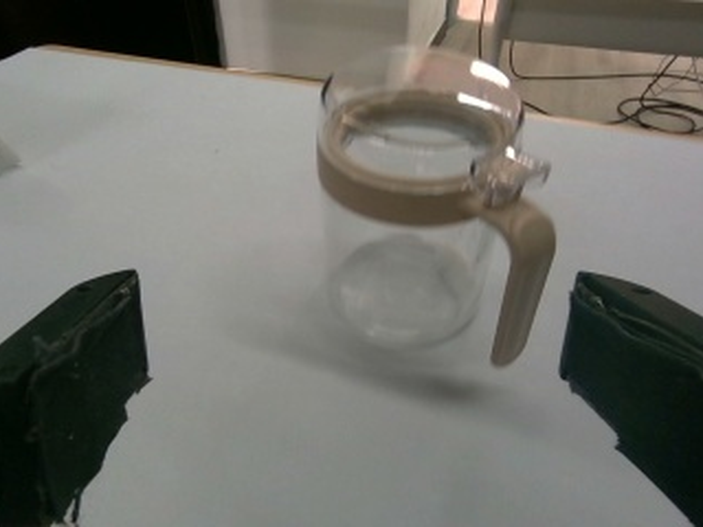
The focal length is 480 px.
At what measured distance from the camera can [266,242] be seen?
0.946 feet

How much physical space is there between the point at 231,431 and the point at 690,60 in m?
2.468

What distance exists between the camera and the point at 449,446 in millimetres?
199

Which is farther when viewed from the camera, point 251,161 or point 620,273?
point 251,161

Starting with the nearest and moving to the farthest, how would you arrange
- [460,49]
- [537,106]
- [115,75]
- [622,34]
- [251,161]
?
[251,161] < [115,75] < [622,34] < [537,106] < [460,49]

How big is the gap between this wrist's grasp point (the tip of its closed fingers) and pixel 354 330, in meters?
0.130

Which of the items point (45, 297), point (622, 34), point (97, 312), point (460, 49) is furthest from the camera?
point (460, 49)

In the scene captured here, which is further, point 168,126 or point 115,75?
point 115,75

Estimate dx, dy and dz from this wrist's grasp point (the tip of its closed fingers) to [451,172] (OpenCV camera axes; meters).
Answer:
(0.036, -0.041, 0.060)

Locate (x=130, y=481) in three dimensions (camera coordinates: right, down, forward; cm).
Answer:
(-8.9, 8.9, 18.5)

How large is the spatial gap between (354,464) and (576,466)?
0.087 meters

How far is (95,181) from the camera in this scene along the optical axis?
33.6 centimetres

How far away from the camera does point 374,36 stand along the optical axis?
1.666 meters

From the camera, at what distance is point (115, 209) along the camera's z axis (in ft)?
1.023

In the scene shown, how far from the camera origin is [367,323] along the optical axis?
9.60 inches

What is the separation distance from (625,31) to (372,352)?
1.619 metres

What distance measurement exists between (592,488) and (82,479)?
186mm

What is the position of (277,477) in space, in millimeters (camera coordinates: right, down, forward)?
(-30, 86, 188)

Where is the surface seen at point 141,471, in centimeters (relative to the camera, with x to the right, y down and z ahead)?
(-8.6, 8.5, 18.8)

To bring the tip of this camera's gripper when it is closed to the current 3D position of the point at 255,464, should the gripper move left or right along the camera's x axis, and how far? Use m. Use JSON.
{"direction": "left", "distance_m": 0.038}

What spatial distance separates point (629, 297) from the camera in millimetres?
82

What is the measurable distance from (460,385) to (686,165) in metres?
0.249

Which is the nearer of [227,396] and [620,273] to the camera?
[227,396]

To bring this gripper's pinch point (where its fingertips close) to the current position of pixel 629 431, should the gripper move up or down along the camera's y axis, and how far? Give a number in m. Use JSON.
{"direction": "down", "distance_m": 0.018}

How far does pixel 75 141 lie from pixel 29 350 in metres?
0.380

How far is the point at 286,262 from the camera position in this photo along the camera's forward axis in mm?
276

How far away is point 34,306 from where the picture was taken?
0.250 m
